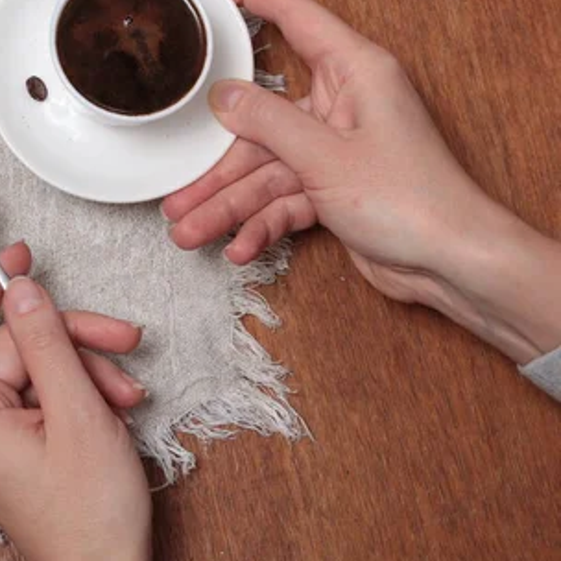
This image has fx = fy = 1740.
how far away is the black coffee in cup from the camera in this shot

~76.2 centimeters.

